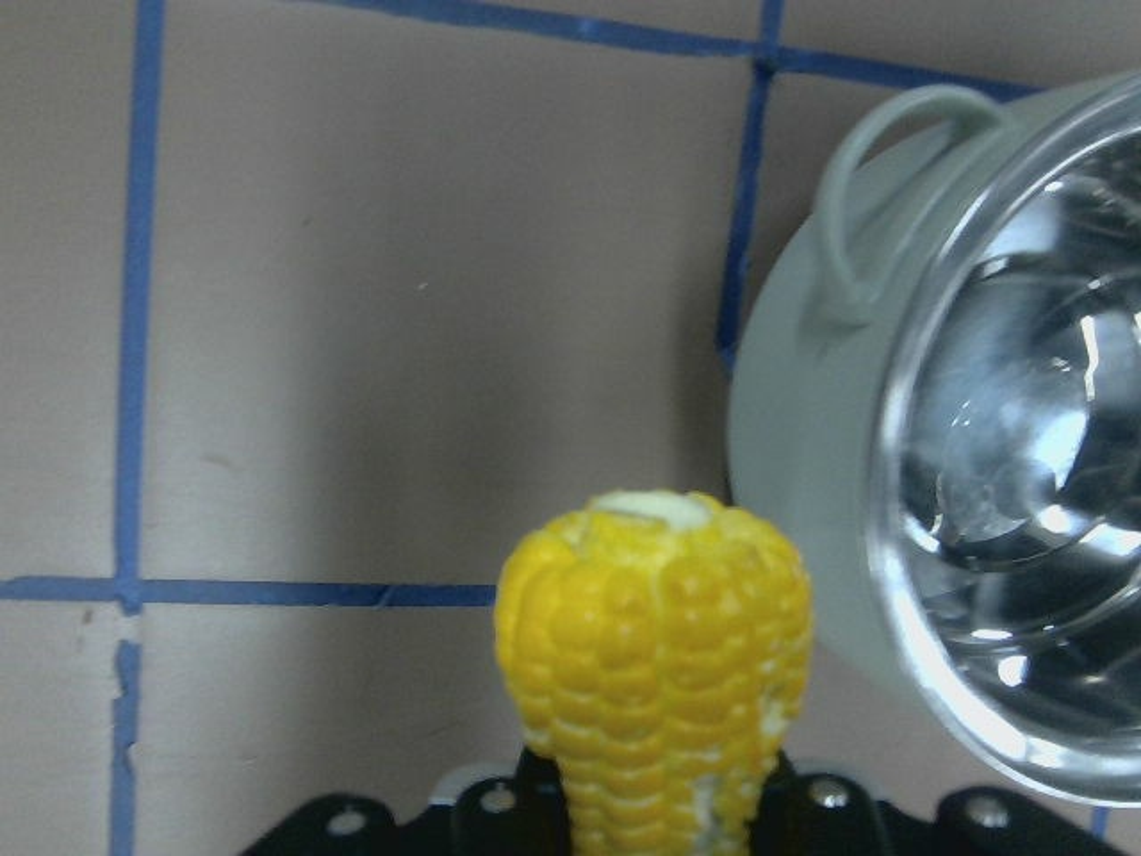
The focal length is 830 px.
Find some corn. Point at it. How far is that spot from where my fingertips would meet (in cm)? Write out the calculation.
Where the fingertips would meet: at (639, 727), depth ≈ 16.0 cm
Corn: at (655, 610), depth ≈ 10.9 cm
Ahead = object depth − fingertip depth = 10.9 − 16.0 = -5.1 cm
Right of the fingertips ≈ -0.2 cm
Down from the fingertips ≈ -3.4 cm
Total distance = √(ahead² + right² + down²) = √((-5.1)² + (-0.2)² + (-3.4)²) = 6.1 cm
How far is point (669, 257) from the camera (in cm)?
35.5
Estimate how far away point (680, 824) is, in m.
0.115
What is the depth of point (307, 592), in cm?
34.9
